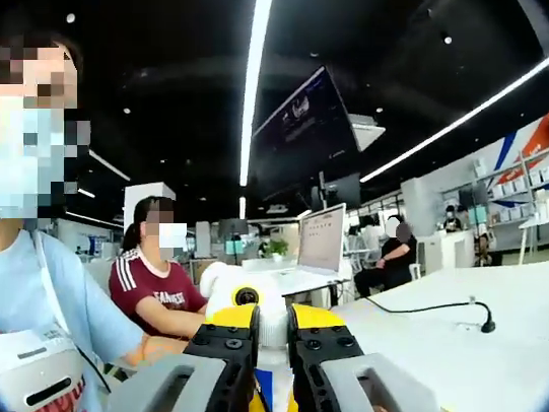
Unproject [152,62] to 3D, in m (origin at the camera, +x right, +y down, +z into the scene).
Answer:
(-1.424, -1.688, 1.794)

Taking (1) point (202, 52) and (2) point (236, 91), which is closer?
(1) point (202, 52)

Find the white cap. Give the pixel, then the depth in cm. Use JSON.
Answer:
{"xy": [273, 336], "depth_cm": 9.6}

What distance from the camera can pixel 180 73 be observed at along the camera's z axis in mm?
2061

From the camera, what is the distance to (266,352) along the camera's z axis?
0.098 meters

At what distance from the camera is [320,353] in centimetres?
6.2

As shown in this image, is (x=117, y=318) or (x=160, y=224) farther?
(x=160, y=224)

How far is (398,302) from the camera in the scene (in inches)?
22.64

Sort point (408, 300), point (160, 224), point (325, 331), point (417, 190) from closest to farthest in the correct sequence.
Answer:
point (325, 331), point (408, 300), point (160, 224), point (417, 190)

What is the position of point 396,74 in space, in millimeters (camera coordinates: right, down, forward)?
(1646, -1790, 2164)

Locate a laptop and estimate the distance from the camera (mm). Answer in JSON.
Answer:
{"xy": [321, 241], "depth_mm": 790}

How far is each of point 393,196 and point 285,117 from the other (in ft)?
19.010

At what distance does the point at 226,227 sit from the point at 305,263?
360.6 cm

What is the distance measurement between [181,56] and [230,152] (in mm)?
2280

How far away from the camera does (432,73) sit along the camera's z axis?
1963 mm

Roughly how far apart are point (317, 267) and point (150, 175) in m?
4.691

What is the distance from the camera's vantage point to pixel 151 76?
1979mm

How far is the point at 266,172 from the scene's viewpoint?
100.5cm

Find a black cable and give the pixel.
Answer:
[430, 307]

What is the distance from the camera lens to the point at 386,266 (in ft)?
6.707
